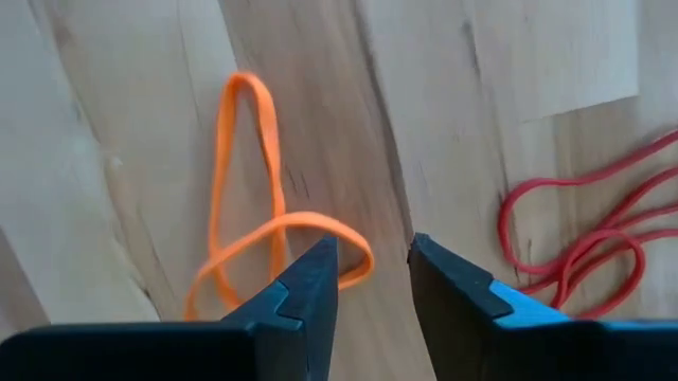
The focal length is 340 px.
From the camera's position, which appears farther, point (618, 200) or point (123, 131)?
point (618, 200)

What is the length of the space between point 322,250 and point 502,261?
77 millimetres

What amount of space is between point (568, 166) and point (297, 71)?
101 mm

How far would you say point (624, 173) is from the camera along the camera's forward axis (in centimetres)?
12.6

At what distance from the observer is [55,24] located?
3.90 inches

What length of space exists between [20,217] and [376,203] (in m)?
0.116

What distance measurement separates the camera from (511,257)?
0.128 meters

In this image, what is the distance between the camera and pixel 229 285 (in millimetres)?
121

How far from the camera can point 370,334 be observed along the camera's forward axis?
0.432 feet

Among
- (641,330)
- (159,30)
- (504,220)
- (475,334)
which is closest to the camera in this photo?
(641,330)

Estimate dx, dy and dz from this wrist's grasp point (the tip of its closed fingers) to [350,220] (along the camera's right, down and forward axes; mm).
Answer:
(-9, -8, 11)

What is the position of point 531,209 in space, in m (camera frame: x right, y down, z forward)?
(0.068, 0.007, 0.126)

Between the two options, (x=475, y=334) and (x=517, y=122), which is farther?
(x=517, y=122)

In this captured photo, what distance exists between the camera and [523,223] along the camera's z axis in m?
0.127

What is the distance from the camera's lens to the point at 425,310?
0.088 m

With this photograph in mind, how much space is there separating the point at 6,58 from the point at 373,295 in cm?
13.7

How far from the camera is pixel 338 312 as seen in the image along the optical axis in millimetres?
128

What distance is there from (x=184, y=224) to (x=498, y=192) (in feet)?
0.360

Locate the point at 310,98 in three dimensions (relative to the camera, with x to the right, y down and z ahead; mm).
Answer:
(-11, -29, 110)

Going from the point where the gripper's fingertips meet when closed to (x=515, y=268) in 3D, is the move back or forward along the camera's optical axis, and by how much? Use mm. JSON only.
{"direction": "forward", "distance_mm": 22}

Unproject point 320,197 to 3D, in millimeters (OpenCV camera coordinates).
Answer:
(-8, 2, 118)

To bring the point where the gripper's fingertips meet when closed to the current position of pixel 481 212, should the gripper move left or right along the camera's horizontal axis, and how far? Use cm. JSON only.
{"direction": "right", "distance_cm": 3.9}

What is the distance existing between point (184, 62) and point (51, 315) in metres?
0.099

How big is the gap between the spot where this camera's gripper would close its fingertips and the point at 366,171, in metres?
0.026

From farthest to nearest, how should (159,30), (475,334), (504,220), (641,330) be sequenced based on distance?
(504,220)
(159,30)
(475,334)
(641,330)

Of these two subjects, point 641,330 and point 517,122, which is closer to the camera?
point 641,330

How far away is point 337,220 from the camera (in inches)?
4.73
